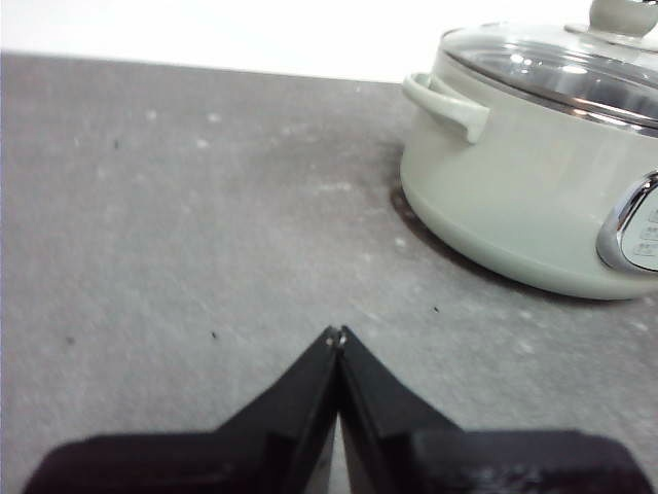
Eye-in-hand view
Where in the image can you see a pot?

(x=535, y=185)

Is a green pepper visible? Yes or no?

No.

